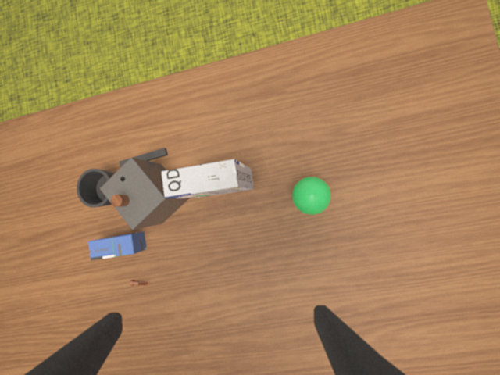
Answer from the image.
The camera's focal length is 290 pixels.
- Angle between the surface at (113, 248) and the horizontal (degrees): 0
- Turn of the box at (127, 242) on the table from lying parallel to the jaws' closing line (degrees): 9
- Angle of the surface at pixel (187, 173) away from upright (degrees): 90
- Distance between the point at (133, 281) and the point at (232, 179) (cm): 22.0
